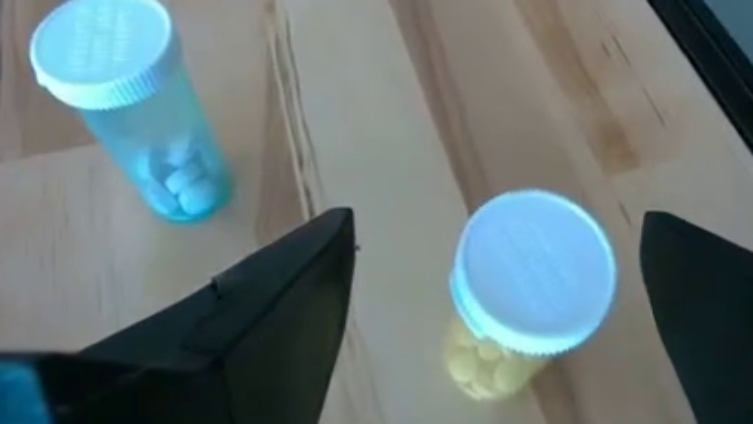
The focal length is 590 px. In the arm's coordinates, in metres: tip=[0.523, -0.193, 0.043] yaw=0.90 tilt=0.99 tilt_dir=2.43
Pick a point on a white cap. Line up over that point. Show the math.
White cap: pixel (534, 275)
Going straight down, the gripper lands at: (510, 240)
Offset right in the picture ≈ 0.002 m
Offset up in the picture ≈ -0.010 m
Picture right, in the arm's axes = (cos(yaw), sin(yaw)) = (cos(0.90), sin(0.90)) = (0.622, 0.783)
Picture up, in the arm's axes = (-sin(yaw), cos(yaw)) = (-0.783, 0.622)
Move = offset right · picture right + offset up · picture up = 0.002 · (0.622, 0.783) + (-0.010) · (-0.783, 0.622) = (0.009, -0.005) m
Target = tip + move = (0.523, -0.193) + (0.009, -0.005) = (0.532, -0.198) m
Length of the move = √(0.009² + (-0.005)²) = 0.010 m
Lined up before the move (within 0.02 m)? 0.010 < 0.02, so yes
